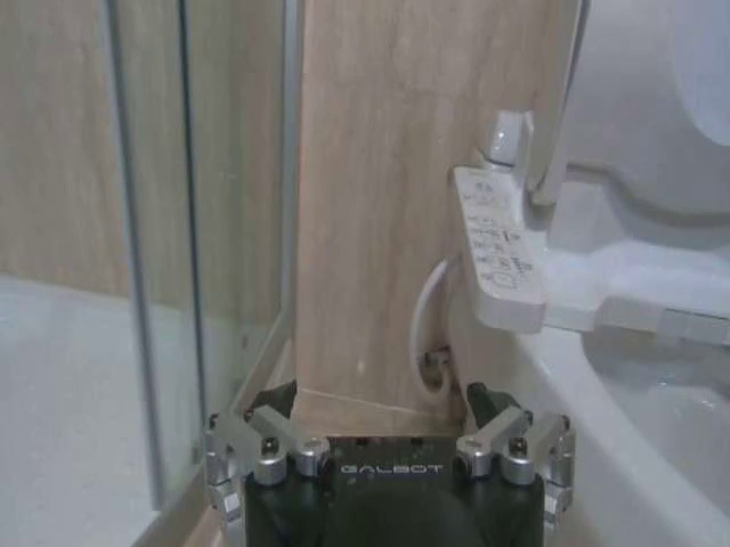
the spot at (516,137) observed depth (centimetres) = 57.8
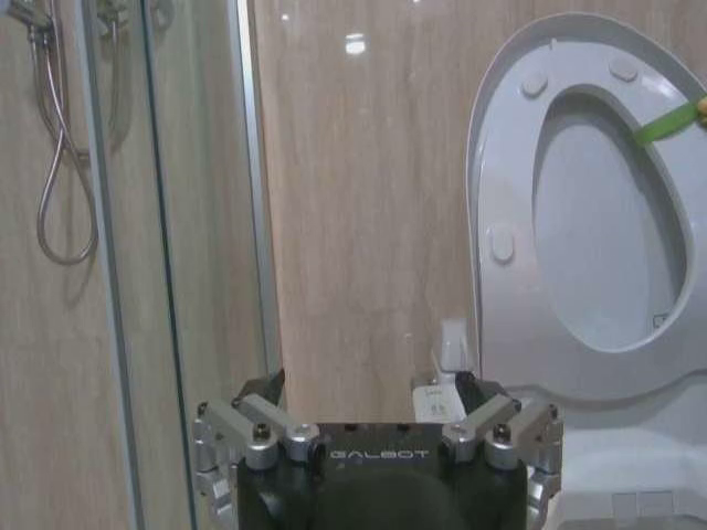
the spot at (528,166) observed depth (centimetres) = 53.2
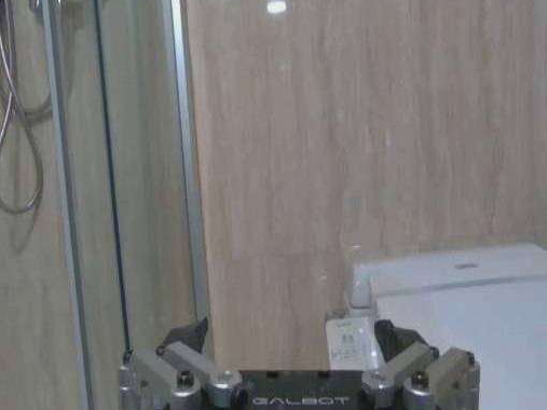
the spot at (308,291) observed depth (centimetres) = 89.6
